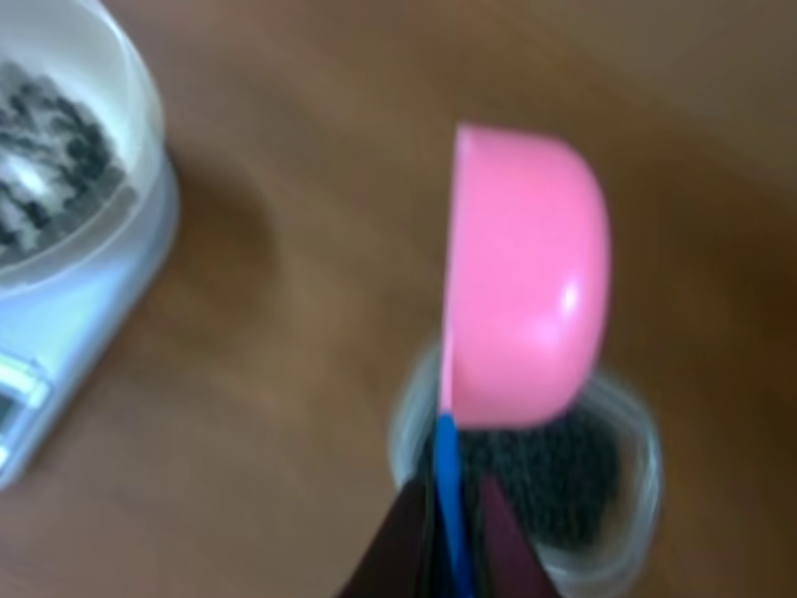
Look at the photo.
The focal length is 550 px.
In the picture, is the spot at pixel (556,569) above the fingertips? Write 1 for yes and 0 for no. 0.
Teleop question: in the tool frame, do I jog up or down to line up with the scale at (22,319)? To aim directly at the scale at (22,319), the end effector must shift, in its own frame, down.
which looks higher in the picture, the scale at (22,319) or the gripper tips In the picture, the scale at (22,319) appears higher than the gripper tips.
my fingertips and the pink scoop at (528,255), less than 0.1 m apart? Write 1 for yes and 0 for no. 1
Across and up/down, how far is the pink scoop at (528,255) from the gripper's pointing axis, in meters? Move 0.015 m to the right and 0.034 m up.
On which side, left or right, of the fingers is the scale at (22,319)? Left.
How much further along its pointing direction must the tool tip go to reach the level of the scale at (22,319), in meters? 0.183 m in the pointing direction.
